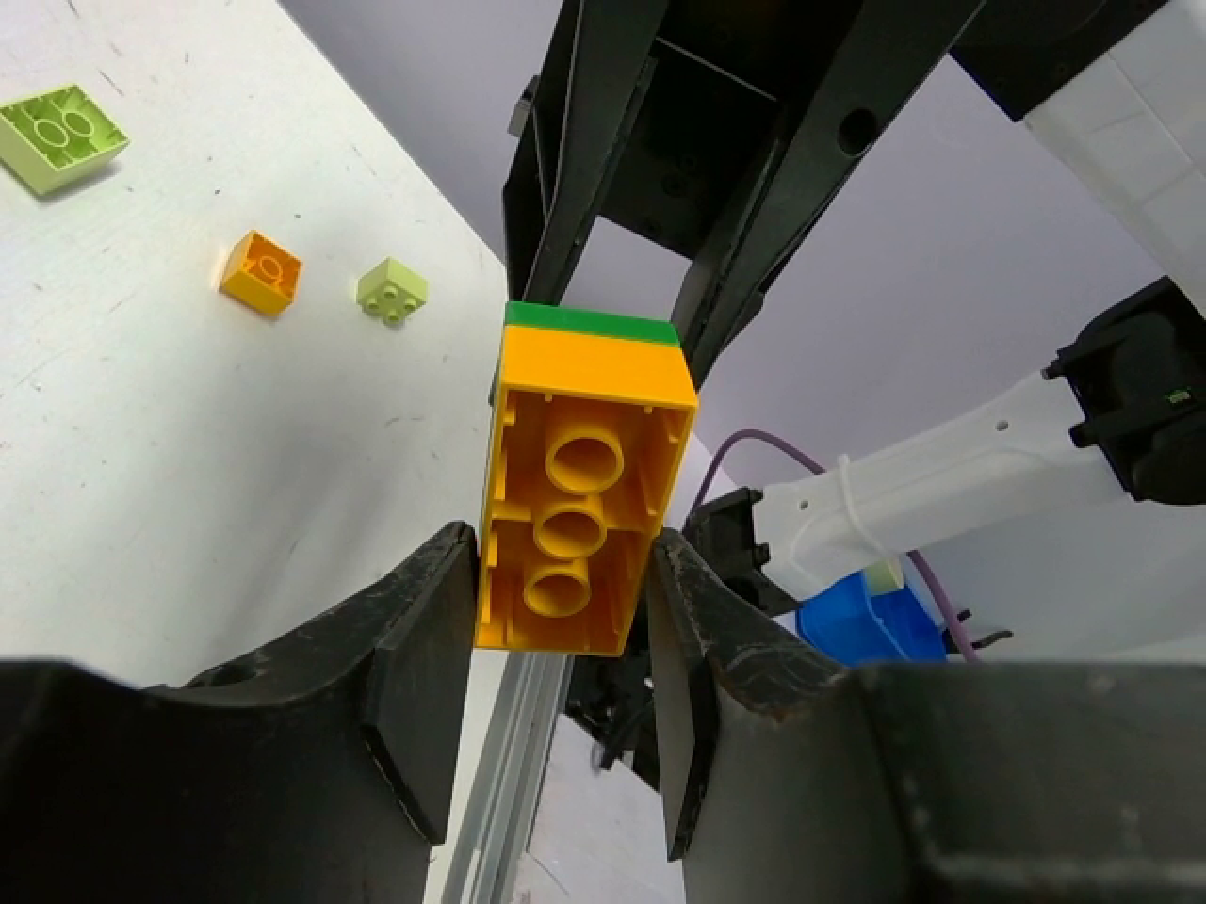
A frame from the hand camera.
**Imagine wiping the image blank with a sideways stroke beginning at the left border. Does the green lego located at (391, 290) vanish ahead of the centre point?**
yes

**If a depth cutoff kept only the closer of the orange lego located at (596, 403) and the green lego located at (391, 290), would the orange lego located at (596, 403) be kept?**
yes

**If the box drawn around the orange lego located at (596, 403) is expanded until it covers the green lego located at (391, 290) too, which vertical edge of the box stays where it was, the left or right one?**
right

